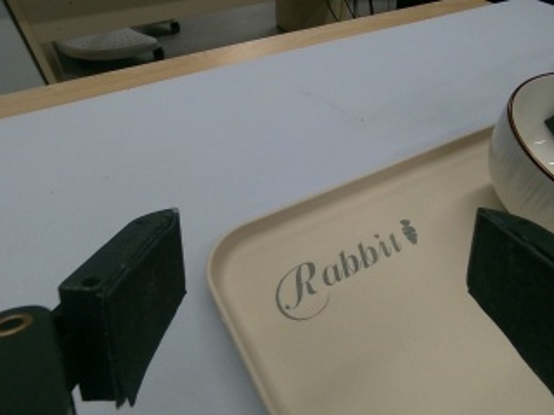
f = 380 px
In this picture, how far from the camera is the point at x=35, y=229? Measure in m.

0.244 m

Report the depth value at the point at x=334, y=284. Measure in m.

0.208 m

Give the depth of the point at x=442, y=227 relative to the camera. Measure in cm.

23.5 cm

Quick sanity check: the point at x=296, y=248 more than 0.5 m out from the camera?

Nope

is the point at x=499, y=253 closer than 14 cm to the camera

Yep

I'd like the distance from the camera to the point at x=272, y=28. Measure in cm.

191.5 cm

